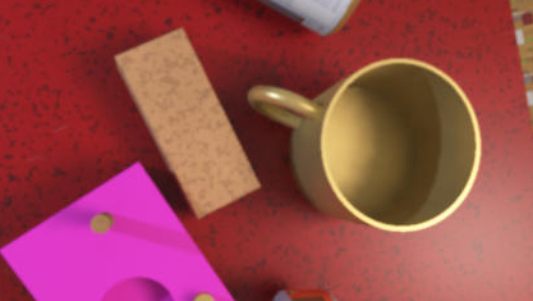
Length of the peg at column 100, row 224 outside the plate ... 3.5 cm
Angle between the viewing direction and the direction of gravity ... 12°
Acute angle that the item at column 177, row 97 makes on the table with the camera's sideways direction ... 64°
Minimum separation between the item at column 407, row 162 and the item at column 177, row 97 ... 1.7 cm
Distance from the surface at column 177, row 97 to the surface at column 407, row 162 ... 17.0 cm
